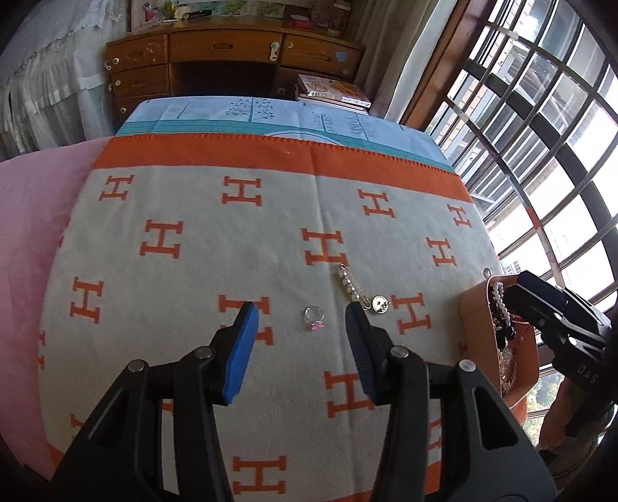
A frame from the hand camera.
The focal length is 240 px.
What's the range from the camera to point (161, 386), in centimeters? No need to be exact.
Approximately 6 centimeters.
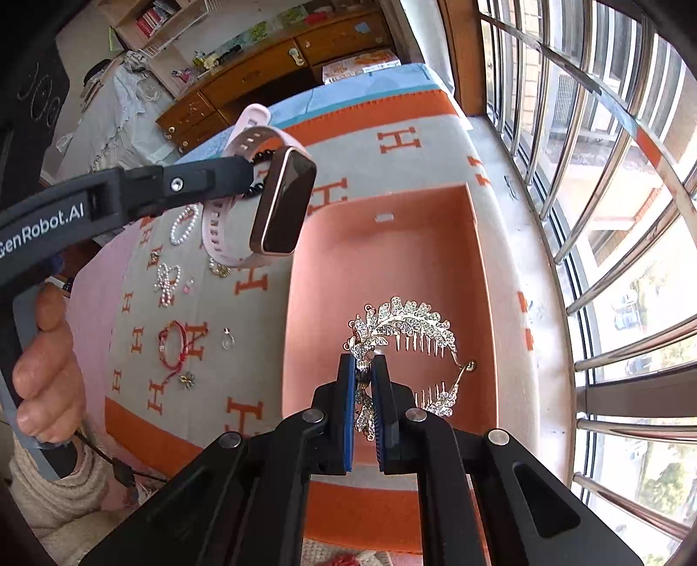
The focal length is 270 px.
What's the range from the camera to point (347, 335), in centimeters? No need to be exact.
Approximately 20 centimeters.
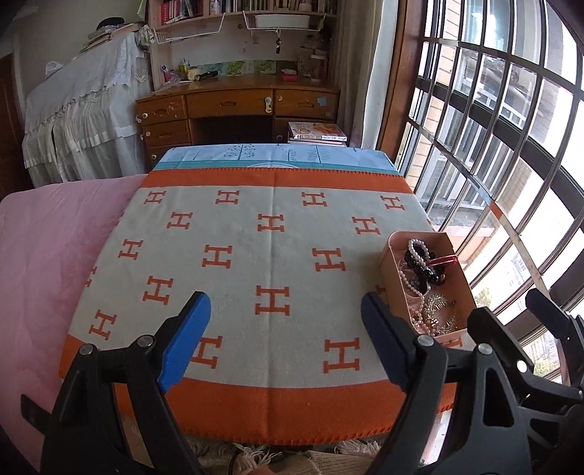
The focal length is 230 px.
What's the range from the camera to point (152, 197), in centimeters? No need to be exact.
Approximately 44 centimeters.
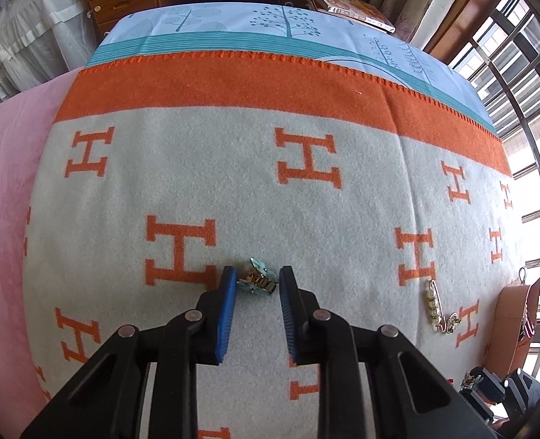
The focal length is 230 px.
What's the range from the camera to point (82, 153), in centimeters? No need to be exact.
Approximately 13 centimeters.
